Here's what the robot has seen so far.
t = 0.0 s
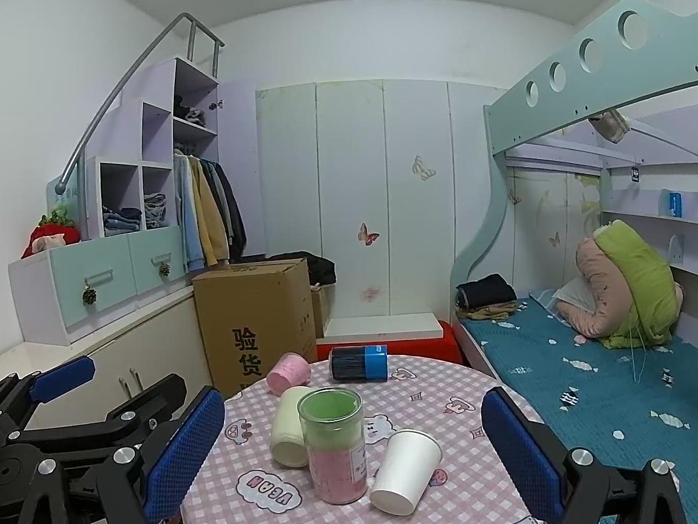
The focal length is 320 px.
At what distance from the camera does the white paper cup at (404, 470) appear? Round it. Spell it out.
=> thirty-one centimetres
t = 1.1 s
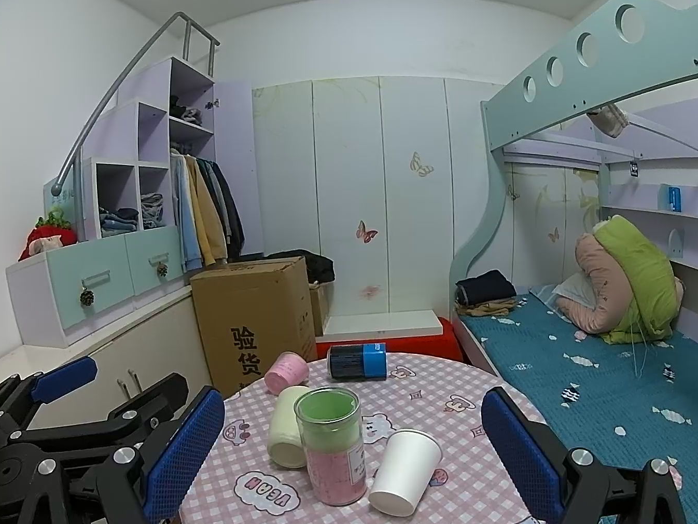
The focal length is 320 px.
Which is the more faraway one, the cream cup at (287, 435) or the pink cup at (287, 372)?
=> the pink cup
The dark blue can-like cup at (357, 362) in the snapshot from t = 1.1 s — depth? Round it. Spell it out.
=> fifty-nine centimetres
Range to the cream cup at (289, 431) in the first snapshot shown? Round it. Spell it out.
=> thirty-eight centimetres
